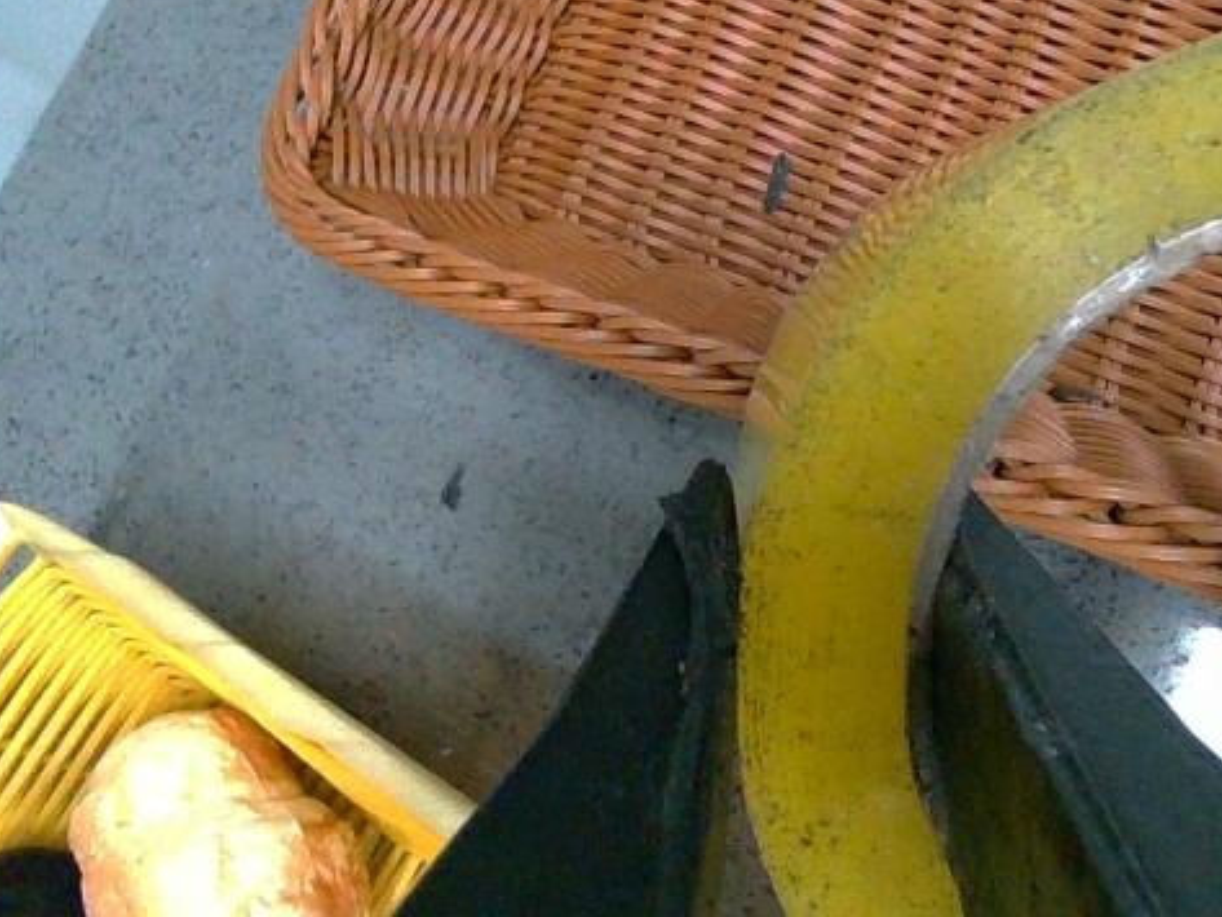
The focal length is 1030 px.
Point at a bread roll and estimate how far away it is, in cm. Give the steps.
Location: (195, 825)
Edge pixels: (76, 812), (331, 812)
Size in pixels = 331 − 76 = 255 px
True size ≈ 5.9 cm
Depth = focal length × true size ÷ size in pixels = 1030 × 5.9 ÷ 255 = 23.8 cm
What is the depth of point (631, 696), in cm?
6.8
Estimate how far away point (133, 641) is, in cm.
26.8
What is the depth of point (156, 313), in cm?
33.4
